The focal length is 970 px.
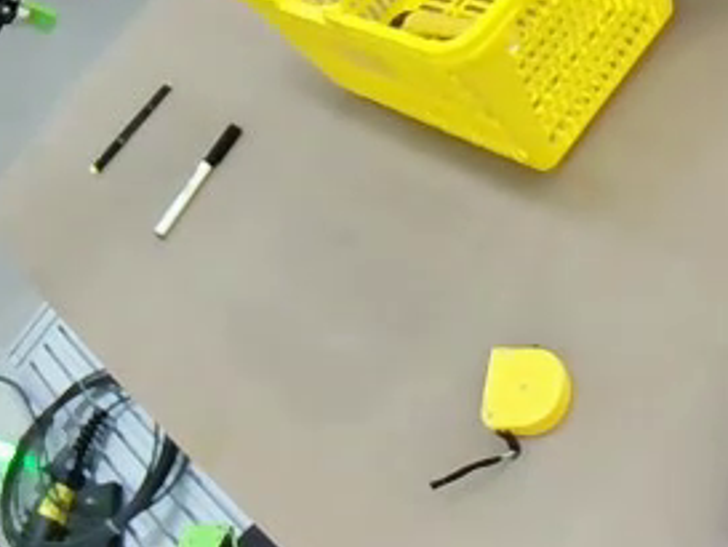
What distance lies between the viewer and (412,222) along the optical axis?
0.795 metres

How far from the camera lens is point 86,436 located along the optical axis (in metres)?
1.060

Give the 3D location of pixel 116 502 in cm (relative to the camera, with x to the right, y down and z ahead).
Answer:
(-26.8, 24.3, 99.3)

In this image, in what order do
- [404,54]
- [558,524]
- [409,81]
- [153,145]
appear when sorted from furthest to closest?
[153,145], [409,81], [404,54], [558,524]

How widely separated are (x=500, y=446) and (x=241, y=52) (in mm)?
588

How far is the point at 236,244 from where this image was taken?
891mm

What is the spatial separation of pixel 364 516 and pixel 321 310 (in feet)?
0.617

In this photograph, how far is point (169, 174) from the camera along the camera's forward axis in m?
0.999

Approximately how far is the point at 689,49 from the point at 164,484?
0.655m

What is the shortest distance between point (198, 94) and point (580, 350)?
57.1cm

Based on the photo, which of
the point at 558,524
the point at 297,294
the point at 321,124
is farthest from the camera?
the point at 321,124

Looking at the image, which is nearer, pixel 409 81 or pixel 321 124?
pixel 409 81

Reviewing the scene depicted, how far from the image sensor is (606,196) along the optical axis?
709 mm

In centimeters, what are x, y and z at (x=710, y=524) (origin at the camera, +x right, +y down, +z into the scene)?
(20.7, 15.5, 54.7)

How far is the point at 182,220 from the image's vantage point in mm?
949

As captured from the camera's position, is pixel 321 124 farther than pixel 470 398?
Yes

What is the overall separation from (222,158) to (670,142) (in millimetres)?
459

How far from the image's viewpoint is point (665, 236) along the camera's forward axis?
2.191 ft

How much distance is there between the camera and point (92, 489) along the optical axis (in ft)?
3.318

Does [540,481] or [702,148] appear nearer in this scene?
[540,481]

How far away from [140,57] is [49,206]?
0.222m

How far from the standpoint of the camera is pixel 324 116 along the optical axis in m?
0.921

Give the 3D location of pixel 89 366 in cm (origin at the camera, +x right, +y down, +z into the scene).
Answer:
(-33.2, 11.2, 113.2)
